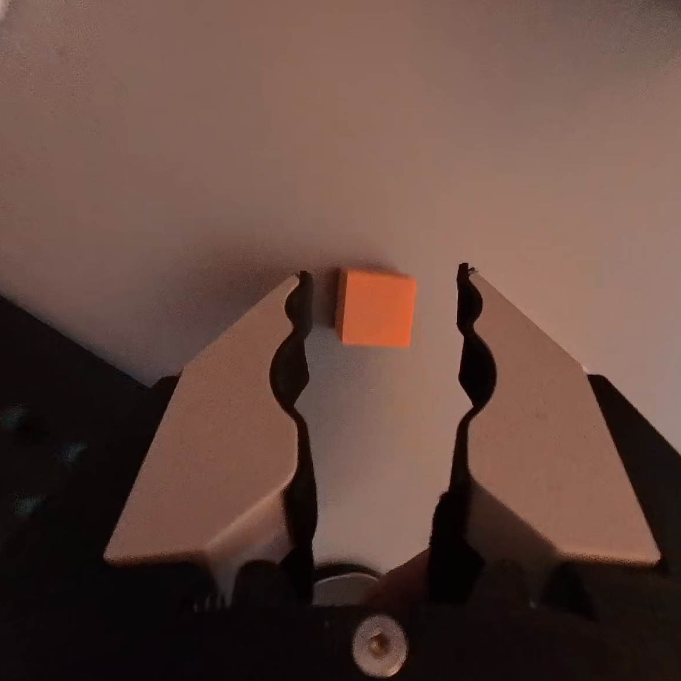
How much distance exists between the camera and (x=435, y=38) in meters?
0.175

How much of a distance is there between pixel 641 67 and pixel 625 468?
0.200 meters

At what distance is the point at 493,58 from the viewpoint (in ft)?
0.587

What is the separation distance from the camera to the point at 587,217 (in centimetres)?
19.7

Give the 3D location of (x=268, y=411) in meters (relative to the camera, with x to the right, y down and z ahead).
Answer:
(-0.012, 0.012, 0.085)

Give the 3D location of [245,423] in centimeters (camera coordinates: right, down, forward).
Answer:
(-1.6, 1.4, 8.4)

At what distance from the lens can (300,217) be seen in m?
0.182

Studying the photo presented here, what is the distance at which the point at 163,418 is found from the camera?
86mm

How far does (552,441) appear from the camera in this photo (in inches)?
2.99

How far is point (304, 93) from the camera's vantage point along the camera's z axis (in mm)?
174

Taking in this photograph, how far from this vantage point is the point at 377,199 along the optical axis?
0.185 m

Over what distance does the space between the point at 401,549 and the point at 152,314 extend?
14.7 centimetres

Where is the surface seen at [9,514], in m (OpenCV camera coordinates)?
(-0.108, 0.057, 0.170)

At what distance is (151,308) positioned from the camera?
182 mm

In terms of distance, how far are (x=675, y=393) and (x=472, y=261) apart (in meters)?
0.129
